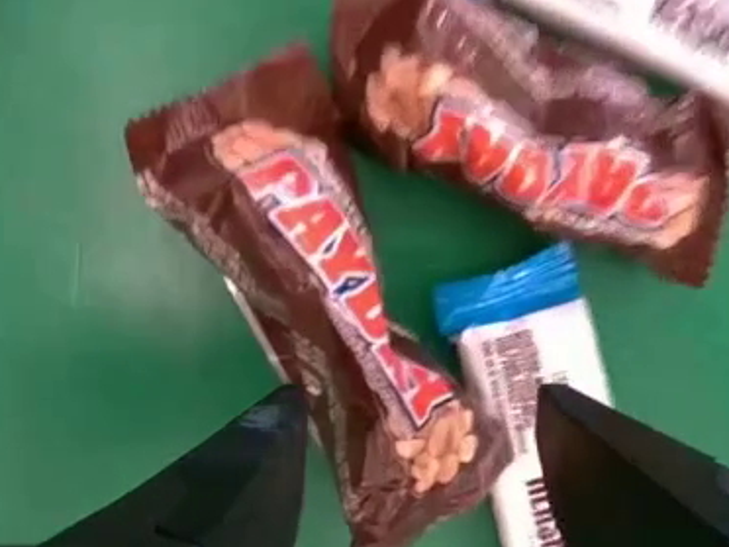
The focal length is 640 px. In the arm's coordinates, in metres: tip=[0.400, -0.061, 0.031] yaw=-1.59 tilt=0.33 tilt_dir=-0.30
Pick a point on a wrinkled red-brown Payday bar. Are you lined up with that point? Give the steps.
Wrinkled red-brown Payday bar: pixel (322, 304)
Where the gripper would land: (434, 414)
Error right in the image ≈ -0.020 m
Error up in the image ≈ 0.020 m
Image right, in the arm's axes = (cos(yaw), sin(yaw)) = (cos(-1.59), sin(-1.59)) = (-0.019, -1.000)
Image up, in the arm's axes = (-sin(yaw), cos(yaw)) = (1.000, -0.019)
Move = error right * image right + error up * image up = -0.020 * (-0.019, -1.000) + 0.020 * (1.000, -0.019) = (0.020, 0.020) m
Target = tip + move = (0.400, -0.061) + (0.020, 0.020) = (0.420, -0.041) m
Distance to move = sqrt(0.020^2 + 0.020^2) = 0.028 m
Lined up (within 0.02 m)? 0.028 >= 0.02, so no
